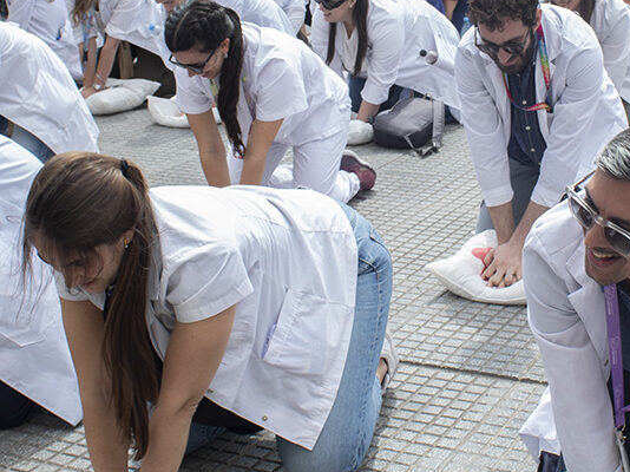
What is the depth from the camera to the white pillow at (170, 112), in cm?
724.6
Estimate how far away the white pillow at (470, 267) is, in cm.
428.1
